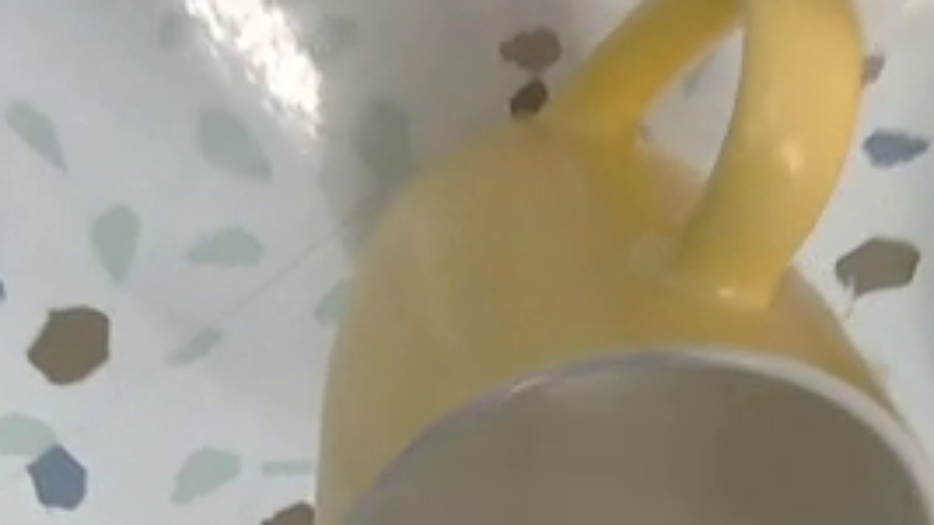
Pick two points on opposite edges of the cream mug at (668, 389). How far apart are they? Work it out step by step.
True span: about 6.8 cm
Edges: (325, 448), (859, 357)
Span in the image = sqrt((859 - 325)^2 + (448 - 357)^2) = 542 px
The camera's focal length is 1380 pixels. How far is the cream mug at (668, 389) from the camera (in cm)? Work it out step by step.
Depth = focal length * true span / span in the image = 1380 * 6.8 / 542 = 17.3 cm
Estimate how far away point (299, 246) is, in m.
0.258
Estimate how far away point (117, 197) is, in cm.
25.2
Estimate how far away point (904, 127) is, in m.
0.249
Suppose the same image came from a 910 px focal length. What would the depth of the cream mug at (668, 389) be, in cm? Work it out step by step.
Depth = focal length * true span / span in the image = 910 * 6.8 / 542 = 11.4 cm
